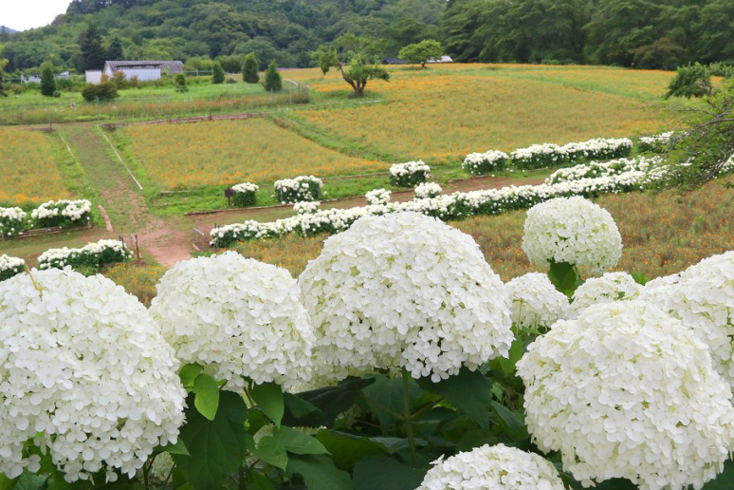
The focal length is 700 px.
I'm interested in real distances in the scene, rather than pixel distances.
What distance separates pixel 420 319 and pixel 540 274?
144 centimetres

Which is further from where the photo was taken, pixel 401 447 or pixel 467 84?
pixel 467 84

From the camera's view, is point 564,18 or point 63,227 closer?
point 63,227

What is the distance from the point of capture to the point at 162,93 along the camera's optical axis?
6011 centimetres

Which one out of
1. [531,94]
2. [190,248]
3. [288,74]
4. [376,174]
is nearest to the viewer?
[190,248]

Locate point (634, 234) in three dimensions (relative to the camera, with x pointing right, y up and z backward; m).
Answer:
(5.68, 0.23, -14.87)

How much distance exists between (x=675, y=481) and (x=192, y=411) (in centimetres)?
111

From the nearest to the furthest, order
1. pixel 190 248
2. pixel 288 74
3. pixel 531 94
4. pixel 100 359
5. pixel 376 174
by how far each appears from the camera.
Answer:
pixel 100 359 → pixel 190 248 → pixel 376 174 → pixel 531 94 → pixel 288 74

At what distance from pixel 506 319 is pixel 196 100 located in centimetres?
5369

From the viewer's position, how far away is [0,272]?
18.5m

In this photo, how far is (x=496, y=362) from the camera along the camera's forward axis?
2.42 m

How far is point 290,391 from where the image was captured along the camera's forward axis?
6.75 feet

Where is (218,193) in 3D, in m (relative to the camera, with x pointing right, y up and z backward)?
(-6.31, 2.20, -29.75)

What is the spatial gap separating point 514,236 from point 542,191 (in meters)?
6.50

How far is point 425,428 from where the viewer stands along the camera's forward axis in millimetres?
2157

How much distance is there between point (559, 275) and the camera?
3.57m

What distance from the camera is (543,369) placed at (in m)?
1.80

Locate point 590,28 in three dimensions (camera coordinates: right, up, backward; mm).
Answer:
(22532, 21774, -70763)

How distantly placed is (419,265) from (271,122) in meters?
45.5

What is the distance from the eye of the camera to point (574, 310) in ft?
9.62

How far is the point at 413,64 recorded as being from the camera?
73.9m

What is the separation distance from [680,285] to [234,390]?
138cm

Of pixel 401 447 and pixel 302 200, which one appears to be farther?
pixel 302 200
